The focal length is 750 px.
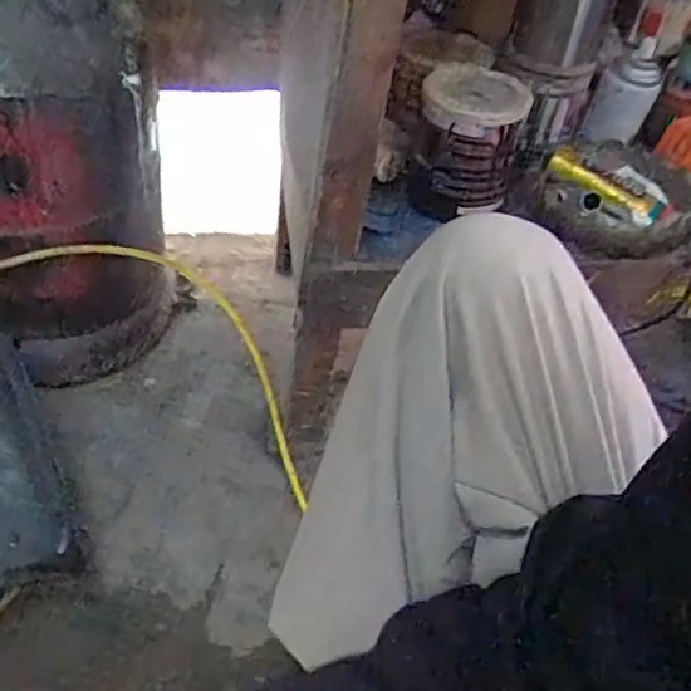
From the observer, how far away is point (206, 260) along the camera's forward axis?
1208mm

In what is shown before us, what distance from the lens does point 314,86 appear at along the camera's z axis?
111.0cm

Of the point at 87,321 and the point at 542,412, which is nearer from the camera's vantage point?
the point at 542,412

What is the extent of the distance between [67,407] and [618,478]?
66.4 centimetres

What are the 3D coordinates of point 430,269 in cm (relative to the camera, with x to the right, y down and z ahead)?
(5.4, -4.8, 47.7)

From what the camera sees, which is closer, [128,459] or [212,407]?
[128,459]

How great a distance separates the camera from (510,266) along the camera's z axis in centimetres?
46.0

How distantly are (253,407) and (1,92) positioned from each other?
47.5 cm

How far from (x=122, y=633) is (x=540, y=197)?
0.626 meters

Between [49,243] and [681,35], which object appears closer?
[49,243]

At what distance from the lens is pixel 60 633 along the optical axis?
745 mm

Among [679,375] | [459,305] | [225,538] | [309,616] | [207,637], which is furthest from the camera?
[679,375]

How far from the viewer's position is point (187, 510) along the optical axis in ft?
2.857

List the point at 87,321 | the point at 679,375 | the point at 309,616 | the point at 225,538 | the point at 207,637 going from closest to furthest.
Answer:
the point at 309,616 < the point at 207,637 < the point at 225,538 < the point at 87,321 < the point at 679,375

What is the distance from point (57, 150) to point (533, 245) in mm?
535

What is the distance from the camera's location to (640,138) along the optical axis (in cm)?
94.3

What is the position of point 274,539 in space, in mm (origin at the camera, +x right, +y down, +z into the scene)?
(-82, 223, 867)

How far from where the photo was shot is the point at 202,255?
1.211 meters

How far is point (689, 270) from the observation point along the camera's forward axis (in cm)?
84.3

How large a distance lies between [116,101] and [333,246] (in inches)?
10.60

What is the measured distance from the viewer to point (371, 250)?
2.627 feet

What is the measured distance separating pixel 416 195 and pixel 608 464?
434 millimetres

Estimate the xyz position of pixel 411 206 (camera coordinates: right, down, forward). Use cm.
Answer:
(7.1, -15.0, 81.4)
